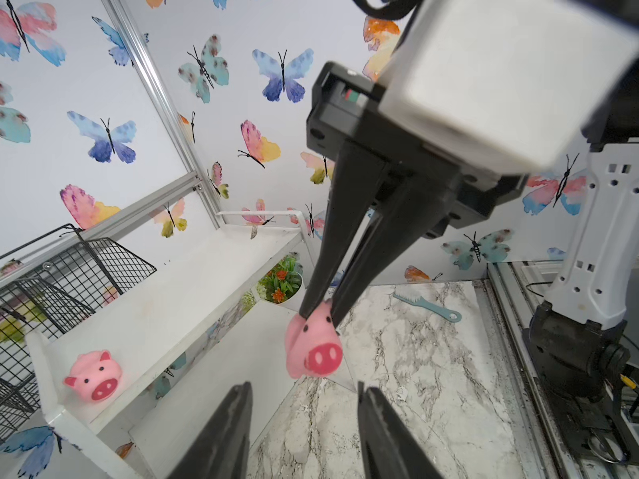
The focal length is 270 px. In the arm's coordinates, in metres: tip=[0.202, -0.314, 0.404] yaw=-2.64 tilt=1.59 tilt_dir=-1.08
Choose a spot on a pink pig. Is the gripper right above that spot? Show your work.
Pink pig: at (313, 344)
Spot straight below the gripper: below the picture
Gap right in the picture ≈ 0.006 m
Gap up in the picture ≈ 0.019 m
Picture right, in the arm's axes = (cos(yaw), sin(yaw)) = (cos(-2.64), sin(-2.64)) = (-0.877, -0.481)
Picture up, in the arm's axes = (-sin(yaw), cos(yaw)) = (0.481, -0.877)
Move = gap right × picture right + gap up × picture up = 0.006 × (-0.877, -0.481) + 0.019 × (0.481, -0.877) = (0.004, -0.020) m
Goal = tip + move = (0.202, -0.314) + (0.004, -0.020) = (0.206, -0.334) m
Length of the move = √(0.004² + (-0.020)²) = 0.02040 m
Lined up (within 0.02 m)? 0.02040 ≥ 0.02, so no
